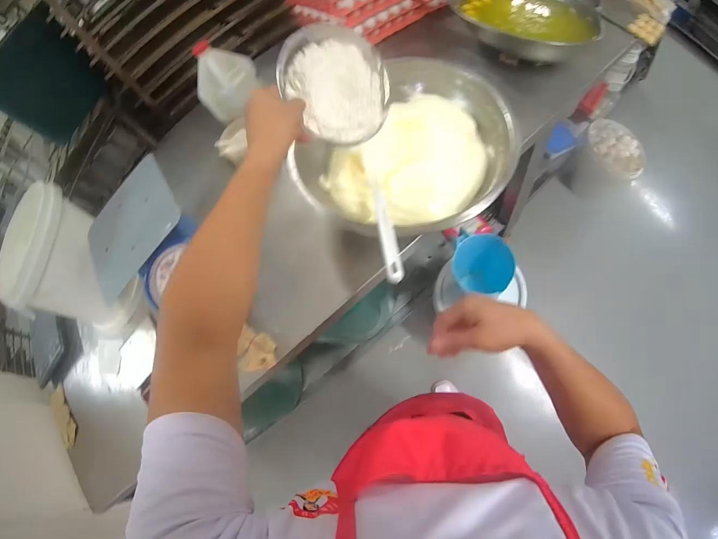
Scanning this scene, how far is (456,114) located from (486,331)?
18.13 inches

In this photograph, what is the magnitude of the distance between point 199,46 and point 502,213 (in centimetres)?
118.4

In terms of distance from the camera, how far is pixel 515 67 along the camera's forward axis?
690 mm

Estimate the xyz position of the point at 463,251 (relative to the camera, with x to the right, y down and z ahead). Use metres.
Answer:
(0.269, -0.048, 0.840)

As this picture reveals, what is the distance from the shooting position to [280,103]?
351 mm

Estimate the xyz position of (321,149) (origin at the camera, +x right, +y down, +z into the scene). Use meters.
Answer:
(-0.076, -0.243, 0.651)

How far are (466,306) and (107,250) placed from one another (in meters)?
0.623

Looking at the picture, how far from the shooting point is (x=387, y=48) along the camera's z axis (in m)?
0.865

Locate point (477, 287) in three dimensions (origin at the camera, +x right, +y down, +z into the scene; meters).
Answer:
(0.309, 0.045, 0.840)

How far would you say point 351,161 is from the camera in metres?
0.631

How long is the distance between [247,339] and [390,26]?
0.944 metres

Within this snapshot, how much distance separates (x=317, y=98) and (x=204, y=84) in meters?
0.443

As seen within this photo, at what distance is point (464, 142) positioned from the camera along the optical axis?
0.598 m

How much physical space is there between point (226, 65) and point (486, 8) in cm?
71.5

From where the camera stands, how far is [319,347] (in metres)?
1.185

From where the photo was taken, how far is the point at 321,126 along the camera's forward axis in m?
0.453

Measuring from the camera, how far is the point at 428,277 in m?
1.329

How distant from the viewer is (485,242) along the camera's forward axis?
0.812m
